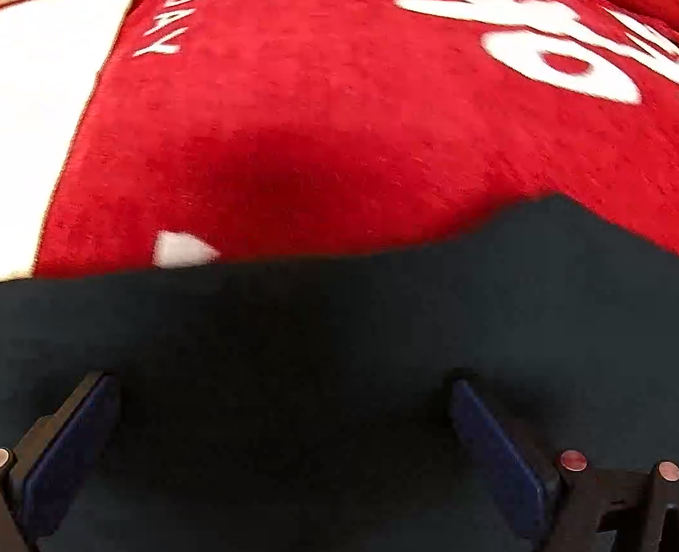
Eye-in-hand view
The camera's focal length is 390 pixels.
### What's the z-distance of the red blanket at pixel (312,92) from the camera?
~17.2 cm

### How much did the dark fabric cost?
The photo can't tell us what it cost.

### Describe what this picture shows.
A gripper with two dark jaws with blue pads is over a dark cloth, with a red fabric printed with white lettering behind it and a pale surface at the upper left.

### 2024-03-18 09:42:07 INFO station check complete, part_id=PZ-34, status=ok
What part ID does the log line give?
PZ-34

